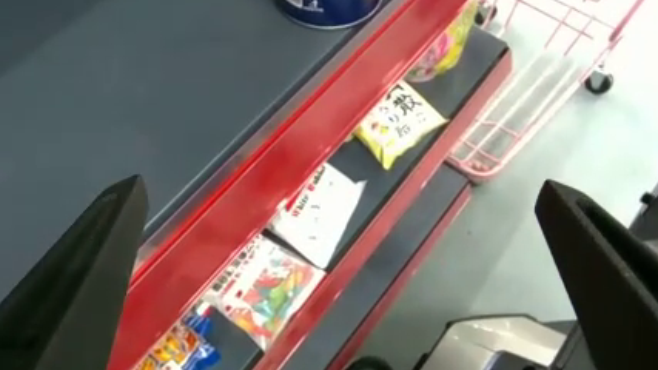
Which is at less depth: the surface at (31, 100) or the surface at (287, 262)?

The surface at (31, 100)

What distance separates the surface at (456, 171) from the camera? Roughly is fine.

1.18 meters

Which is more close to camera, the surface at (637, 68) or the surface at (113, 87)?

The surface at (113, 87)

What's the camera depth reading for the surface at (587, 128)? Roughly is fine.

1.42 meters

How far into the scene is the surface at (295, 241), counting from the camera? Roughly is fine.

0.64 meters

